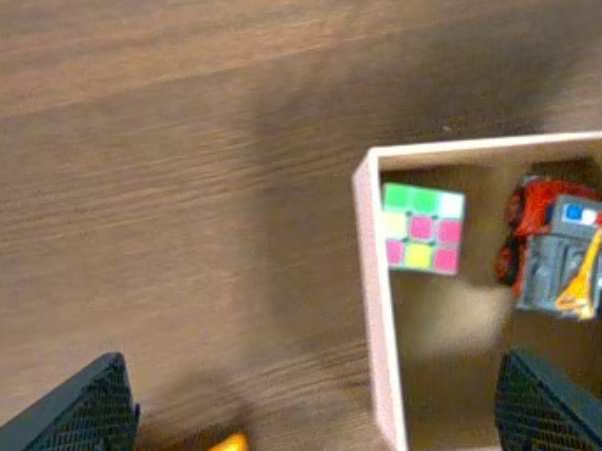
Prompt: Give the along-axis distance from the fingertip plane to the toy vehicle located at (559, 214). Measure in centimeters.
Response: The toy vehicle located at (559, 214): 26.5 cm.

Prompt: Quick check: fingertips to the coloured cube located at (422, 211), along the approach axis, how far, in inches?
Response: 10.7 in in the pointing direction.

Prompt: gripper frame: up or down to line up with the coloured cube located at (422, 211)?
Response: To aim directly at the coloured cube located at (422, 211), the end effector must shift, in its own frame, down.

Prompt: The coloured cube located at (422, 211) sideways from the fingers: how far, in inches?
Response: Roughly 2.7 in right for the coloured cube located at (422, 211).

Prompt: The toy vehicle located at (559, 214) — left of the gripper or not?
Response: no

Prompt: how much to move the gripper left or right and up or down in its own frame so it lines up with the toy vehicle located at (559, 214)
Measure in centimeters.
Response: The alignment correction needed for the toy vehicle located at (559, 214) in the gripper frame is 16.0 cm right and 11.8 cm down.

